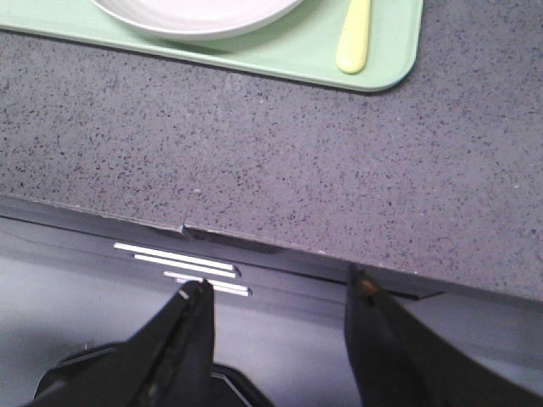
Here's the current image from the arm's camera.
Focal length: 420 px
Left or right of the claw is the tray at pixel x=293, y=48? right
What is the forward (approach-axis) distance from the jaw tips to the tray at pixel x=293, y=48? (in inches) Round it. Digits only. 10
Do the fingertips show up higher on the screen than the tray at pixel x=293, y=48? no
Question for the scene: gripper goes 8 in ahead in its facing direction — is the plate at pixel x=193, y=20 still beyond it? yes
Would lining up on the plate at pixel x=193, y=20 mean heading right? no
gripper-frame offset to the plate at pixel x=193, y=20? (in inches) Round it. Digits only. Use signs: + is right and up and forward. (-3, 3, 11)
